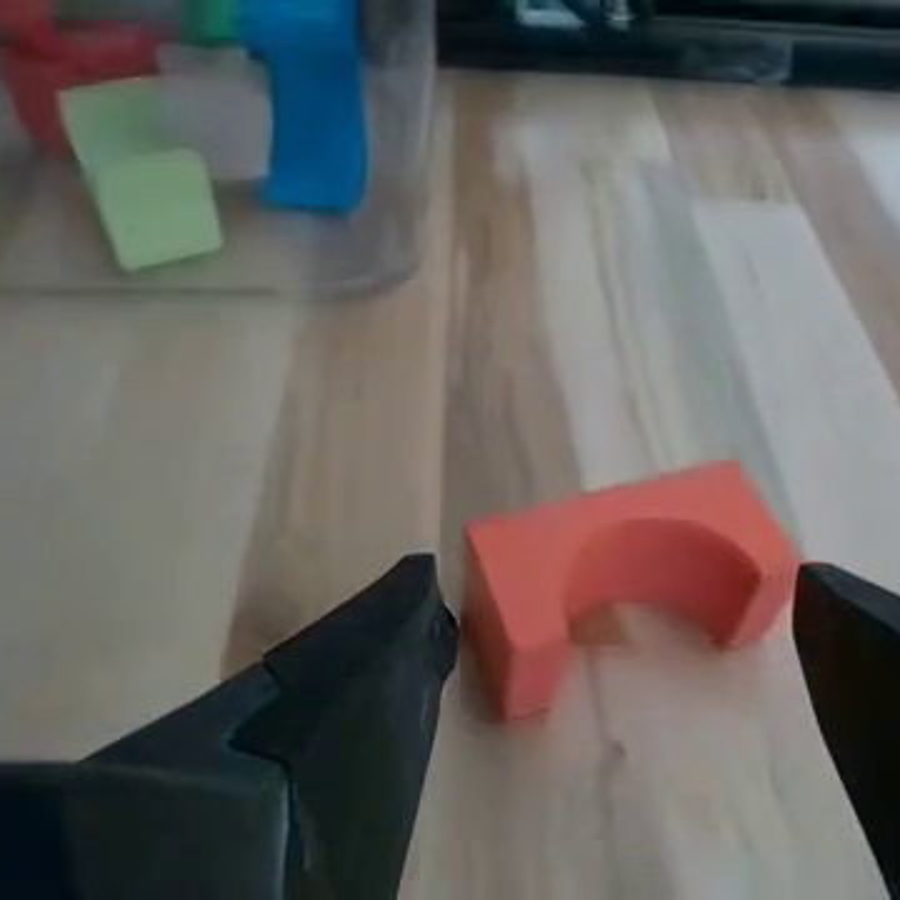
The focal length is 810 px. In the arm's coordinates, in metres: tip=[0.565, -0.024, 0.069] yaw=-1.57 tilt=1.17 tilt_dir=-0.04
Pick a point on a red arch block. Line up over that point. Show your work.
Red arch block: pixel (628, 596)
Where the gripper would land: (584, 797)
Gap right in the picture ~ 0.010 m
Gap up in the picture ~ 0.042 m
Picture right, in the arm's axes = (cos(yaw), sin(yaw)) = (cos(-1.57), sin(-1.57)) = (0.001, -1.000)
Picture up, in the arm's axes = (-sin(yaw), cos(yaw)) = (1.000, 0.001)
Move = gap right * picture right + gap up * picture up = 0.010 * (0.001, -1.000) + 0.042 * (1.000, 0.001) = (0.042, -0.010) m
New position = tip + move = (0.565, -0.024) + (0.042, -0.010) = (0.607, -0.034) m
Length of the move = sqrt(0.042**2 + (-0.010)**2) = 0.043 m
Lined up already (within 0.02 m)? 0.043 >= 0.02, so no
